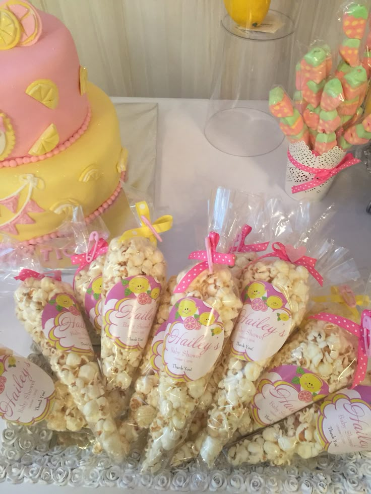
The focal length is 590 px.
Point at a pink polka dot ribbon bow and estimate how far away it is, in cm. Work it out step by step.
Pixel: (320, 172)
Endpoints: (291, 187), (360, 160)
Size in the image = sqrt((360 - 291)^2 + (187 - 160)^2) = 74 px
True size ≈ 9.5 cm
Depth = focal length * true size / size in the image = 590 * 9.5 / 74 = 75.7 cm
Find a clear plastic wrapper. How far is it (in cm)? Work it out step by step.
Pixel: (194, 332)
Endpoints: (156, 471), (233, 191)
Size in the image = sqrt((233 - 156)^2 + (471 - 191)^2) = 290 px
True size ≈ 27.8 cm
Depth = focal length * true size / size in the image = 590 * 27.8 / 290 = 56.6 cm
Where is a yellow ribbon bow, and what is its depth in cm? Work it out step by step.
Pixel: (147, 221)
Endpoints: (120, 237), (172, 218)
Size in the image = sqrt((172 - 120)^2 + (237 - 218)^2) = 55 px
True size ≈ 6.0 cm
Depth = focal length * true size / size in the image = 590 * 6.0 / 55 = 64.4 cm
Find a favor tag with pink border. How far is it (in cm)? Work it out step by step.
Pixel: (191, 340)
Endpoints: (184, 381), (198, 298)
Size in the image = sqrt((198 - 184)^2 + (381 - 298)^2) = 84 px
True size ≈ 7.9 cm
Depth = focal length * true size / size in the image = 590 * 7.9 / 84 = 55.5 cm
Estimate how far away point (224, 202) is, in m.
0.665
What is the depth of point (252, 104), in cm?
98.4
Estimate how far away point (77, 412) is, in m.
0.582
